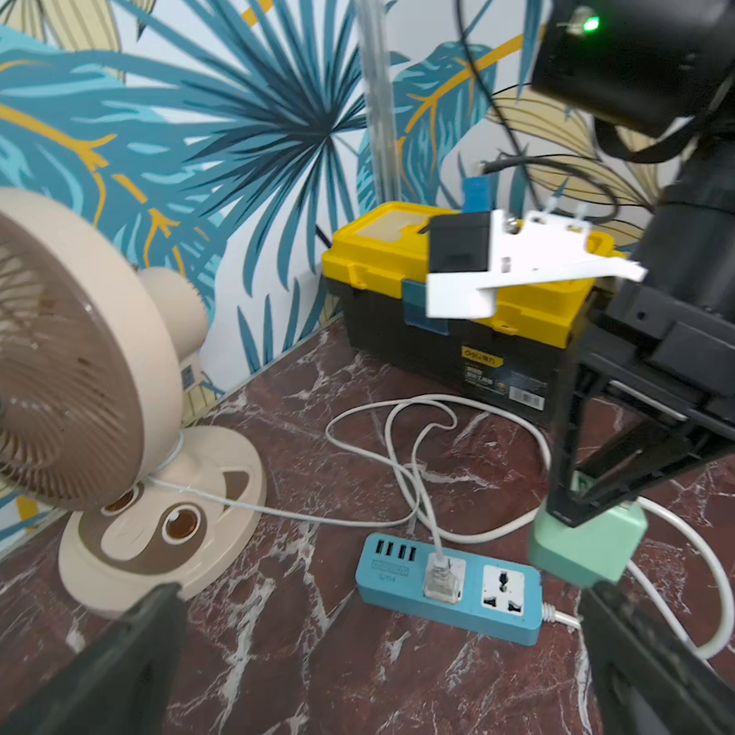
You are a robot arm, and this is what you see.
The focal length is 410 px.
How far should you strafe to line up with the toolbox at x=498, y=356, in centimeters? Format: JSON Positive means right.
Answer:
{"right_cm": 13.8}
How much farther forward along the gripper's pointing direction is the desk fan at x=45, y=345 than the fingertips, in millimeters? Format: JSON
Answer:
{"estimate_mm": 174}
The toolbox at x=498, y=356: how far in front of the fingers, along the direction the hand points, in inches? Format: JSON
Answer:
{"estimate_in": 14.7}
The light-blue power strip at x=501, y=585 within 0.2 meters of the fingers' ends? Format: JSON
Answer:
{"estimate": false}
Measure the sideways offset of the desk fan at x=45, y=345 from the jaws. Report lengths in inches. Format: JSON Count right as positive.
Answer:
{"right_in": -8.3}
